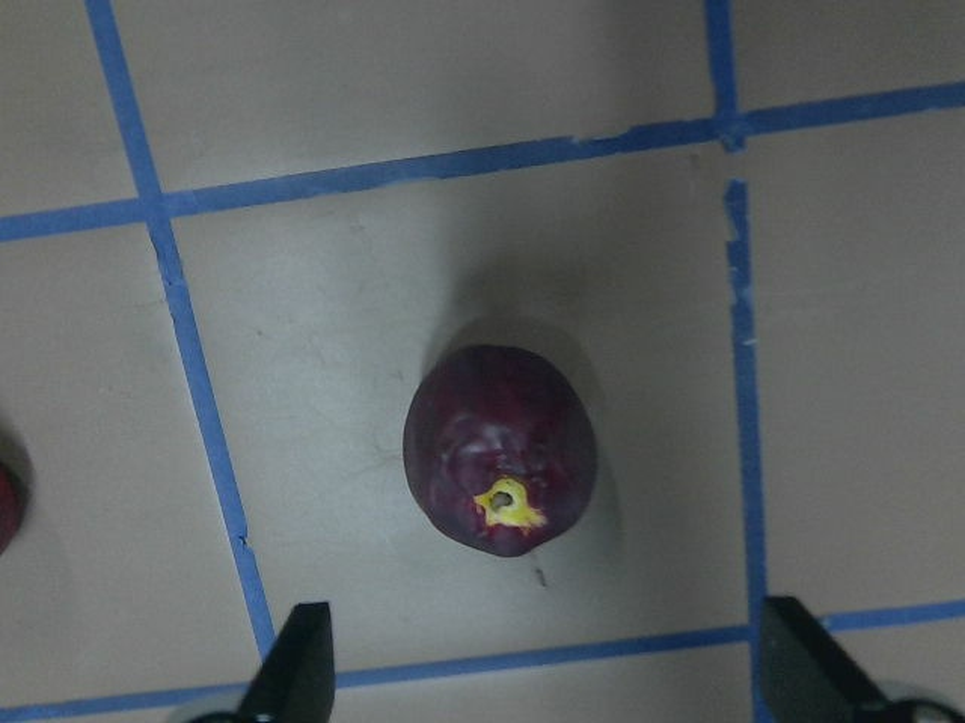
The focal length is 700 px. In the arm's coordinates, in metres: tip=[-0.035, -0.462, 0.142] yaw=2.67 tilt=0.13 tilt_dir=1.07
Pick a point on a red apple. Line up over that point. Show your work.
Red apple: at (498, 440)
Where the gripper would land: (525, 476)
Offset right in the image ≈ -0.009 m
Offset up in the image ≈ 0.012 m
Image right, in the arm's axes = (cos(yaw), sin(yaw)) = (cos(2.67), sin(2.67)) = (-0.891, 0.454)
Image up, in the arm's axes = (-sin(yaw), cos(yaw)) = (-0.454, -0.891)
Move = offset right * image right + offset up * image up = -0.009 * (-0.891, 0.454) + 0.012 * (-0.454, -0.891) = (0.003, -0.015) m
Goal = tip + move = (-0.035, -0.462) + (0.003, -0.015) = (-0.032, -0.477) m
Distance to move = sqrt(0.003^2 + (-0.015)^2) = 0.015 m
Lined up before moving (within 0.02 m)? 0.015 < 0.02, so yes
